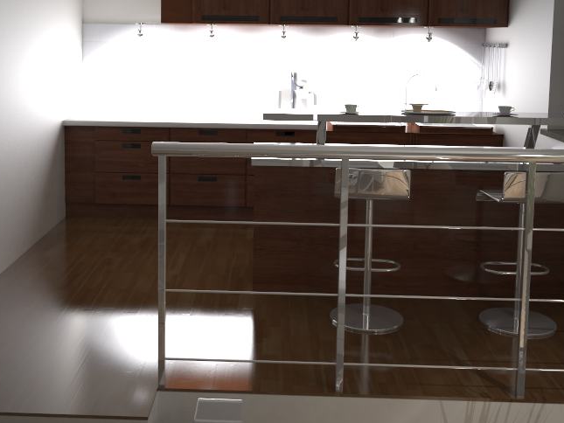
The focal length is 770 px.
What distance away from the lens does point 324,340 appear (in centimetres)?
391

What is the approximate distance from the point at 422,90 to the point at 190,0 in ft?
7.16

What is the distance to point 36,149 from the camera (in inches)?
211

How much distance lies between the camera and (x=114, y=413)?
3.12 metres

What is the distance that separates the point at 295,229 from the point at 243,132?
69.4 inches

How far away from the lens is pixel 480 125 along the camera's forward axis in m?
6.39

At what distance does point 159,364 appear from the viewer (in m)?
3.34

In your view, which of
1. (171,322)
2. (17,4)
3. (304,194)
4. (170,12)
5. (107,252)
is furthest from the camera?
(170,12)

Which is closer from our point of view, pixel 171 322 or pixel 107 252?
pixel 171 322

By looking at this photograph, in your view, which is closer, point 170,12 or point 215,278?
point 215,278

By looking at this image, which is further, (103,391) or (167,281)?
(167,281)

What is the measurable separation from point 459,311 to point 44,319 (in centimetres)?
224

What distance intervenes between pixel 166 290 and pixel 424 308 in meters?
1.70

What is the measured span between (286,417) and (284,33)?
11.4 ft

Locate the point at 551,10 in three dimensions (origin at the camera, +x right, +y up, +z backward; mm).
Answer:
(1773, 1327, -5021)

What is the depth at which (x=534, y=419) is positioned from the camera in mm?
3393

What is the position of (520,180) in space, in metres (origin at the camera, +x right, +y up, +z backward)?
(1.17, 0.16, -3.84)

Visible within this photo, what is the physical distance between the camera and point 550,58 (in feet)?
16.6

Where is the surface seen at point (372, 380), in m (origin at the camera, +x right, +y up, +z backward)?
(0.39, -0.73, -3.49)

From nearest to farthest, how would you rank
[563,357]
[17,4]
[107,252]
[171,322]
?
[563,357] < [171,322] < [17,4] < [107,252]

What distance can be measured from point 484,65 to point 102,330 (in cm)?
404

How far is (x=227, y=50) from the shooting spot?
6546mm

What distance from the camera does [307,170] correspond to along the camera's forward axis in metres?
4.44
